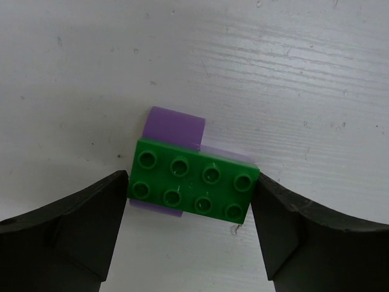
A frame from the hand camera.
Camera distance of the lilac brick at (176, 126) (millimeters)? 131 millimeters.
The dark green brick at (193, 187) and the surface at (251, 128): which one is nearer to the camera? The dark green brick at (193, 187).
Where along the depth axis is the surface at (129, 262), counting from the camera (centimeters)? 16.5 centimeters.
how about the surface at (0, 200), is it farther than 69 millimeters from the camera Yes.
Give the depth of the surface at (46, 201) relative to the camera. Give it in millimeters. 157 millimeters.
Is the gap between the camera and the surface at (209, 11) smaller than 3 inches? No.
